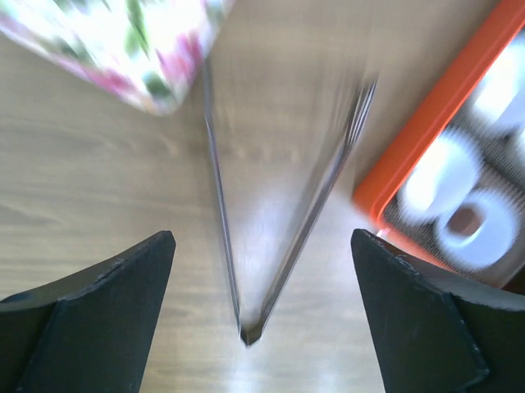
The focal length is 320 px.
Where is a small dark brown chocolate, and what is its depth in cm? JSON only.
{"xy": [465, 221], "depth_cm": 29.8}
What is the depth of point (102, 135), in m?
0.29
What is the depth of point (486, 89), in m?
0.26
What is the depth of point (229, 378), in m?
0.35
